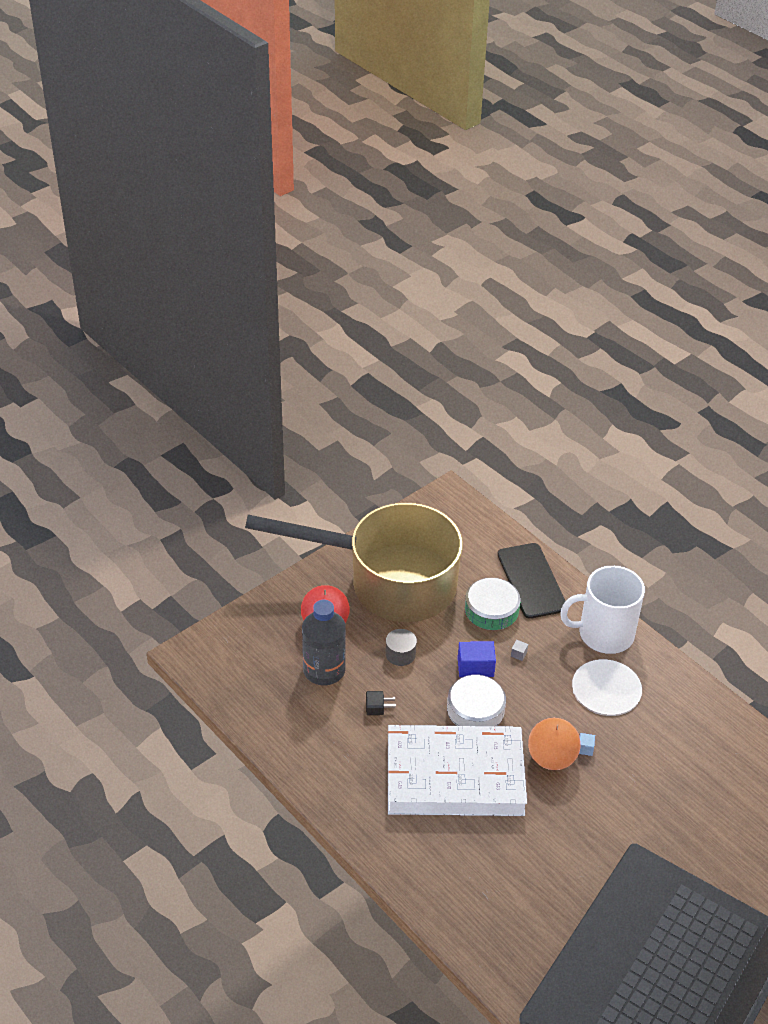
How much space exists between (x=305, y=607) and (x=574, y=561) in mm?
1237

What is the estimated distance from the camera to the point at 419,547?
95.94 inches

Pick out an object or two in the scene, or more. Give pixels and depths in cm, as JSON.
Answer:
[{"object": "block", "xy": [476, 659], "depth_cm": 222.8}, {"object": "bottle", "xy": [324, 644], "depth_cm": 217.1}]

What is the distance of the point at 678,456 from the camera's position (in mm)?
3637

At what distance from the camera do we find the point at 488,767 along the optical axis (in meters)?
2.10

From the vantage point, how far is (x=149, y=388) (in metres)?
3.76

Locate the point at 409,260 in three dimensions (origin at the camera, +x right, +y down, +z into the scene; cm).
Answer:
(7.1, -70.1, 418.0)

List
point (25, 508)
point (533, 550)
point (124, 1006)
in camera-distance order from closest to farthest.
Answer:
point (533, 550), point (124, 1006), point (25, 508)

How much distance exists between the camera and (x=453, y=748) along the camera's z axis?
2.12m

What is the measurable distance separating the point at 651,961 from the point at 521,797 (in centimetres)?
28.0

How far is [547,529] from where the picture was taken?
3453 mm

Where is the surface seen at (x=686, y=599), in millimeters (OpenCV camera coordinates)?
(668, 193, 3310)

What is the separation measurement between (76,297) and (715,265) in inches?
69.16

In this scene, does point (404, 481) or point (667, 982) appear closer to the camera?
point (667, 982)

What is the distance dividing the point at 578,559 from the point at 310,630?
1335 mm

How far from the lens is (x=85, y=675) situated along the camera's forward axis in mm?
3127

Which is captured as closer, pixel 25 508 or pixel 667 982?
pixel 667 982

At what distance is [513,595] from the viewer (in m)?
2.33
